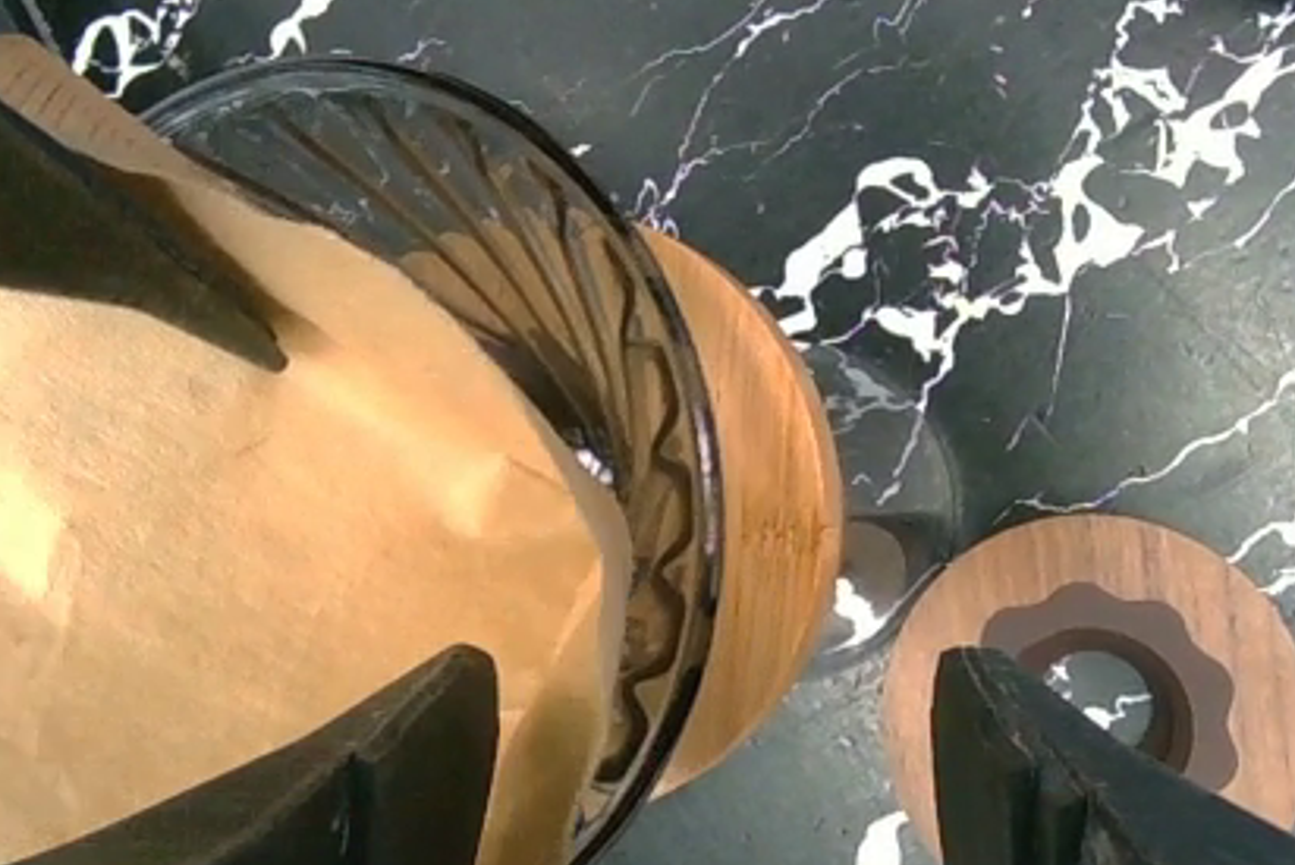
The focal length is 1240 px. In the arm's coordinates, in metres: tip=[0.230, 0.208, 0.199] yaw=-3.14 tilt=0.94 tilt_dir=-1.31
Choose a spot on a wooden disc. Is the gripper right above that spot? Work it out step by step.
Wooden disc: at (1060, 586)
Where the gripper would land: (711, 666)
Offset right in the image: about 0.029 m
Offset up in the image: about 0.005 m
Image right, in the arm's axes = (cos(yaw), sin(yaw)) = (cos(-3.14), sin(-3.14)) = (-1.000, -0.002)
Image up, in the arm's axes = (-sin(yaw), cos(yaw)) = (0.002, -1.000)
Move = offset right * image right + offset up * image up = 0.029 * (-1.000, -0.002) + 0.005 * (0.002, -1.000) = (-0.029, -0.005) m
Target = tip + move = (0.230, 0.208) + (-0.029, -0.005) = (0.201, 0.203) m
Length of the move = sqrt((-0.029)^2 + (-0.005)^2) = 0.029 m
Lined up (within 0.02 m)? 0.029 >= 0.02, so no
